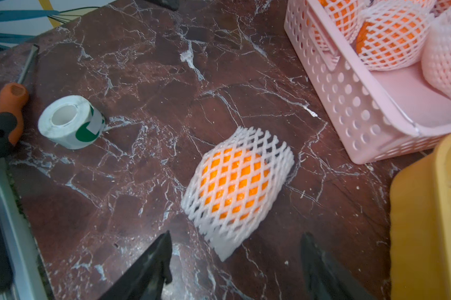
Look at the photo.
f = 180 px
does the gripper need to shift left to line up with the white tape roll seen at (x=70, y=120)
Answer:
yes
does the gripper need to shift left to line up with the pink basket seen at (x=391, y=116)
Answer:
no
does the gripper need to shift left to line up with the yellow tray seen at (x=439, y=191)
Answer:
no
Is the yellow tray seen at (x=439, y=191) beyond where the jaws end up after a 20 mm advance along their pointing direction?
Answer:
yes
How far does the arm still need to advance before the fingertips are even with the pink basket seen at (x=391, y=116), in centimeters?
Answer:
Around 5.5 cm to go.
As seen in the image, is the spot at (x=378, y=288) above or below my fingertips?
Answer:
In the image, the spot at (x=378, y=288) is below the fingertips.
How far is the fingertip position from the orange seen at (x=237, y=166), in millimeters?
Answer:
It measures 60 mm.
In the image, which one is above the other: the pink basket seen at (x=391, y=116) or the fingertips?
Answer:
In the image, the pink basket seen at (x=391, y=116) is above the fingertips.
